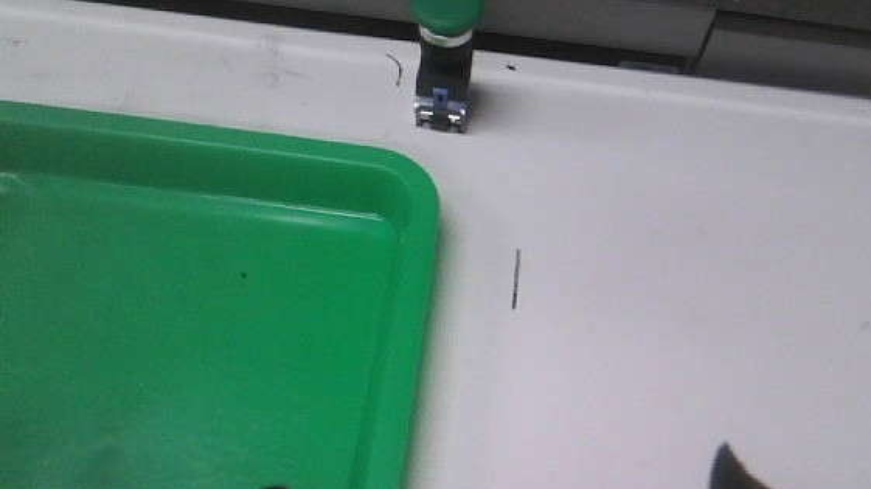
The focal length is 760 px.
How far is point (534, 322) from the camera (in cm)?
39.0
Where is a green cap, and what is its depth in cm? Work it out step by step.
Position in the image: (446, 3)
Edges: (412, 5), (482, 5)
Apparent span = 482 - 412 = 70 px
Actual span ~ 3.5 cm
Distance from the camera = focal length * actual span / apparent span = 760 * 3.5 / 70 = 38.0 cm
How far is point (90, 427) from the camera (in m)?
0.34
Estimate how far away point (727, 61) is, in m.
0.48
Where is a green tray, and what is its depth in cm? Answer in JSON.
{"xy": [215, 291], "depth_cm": 37.8}
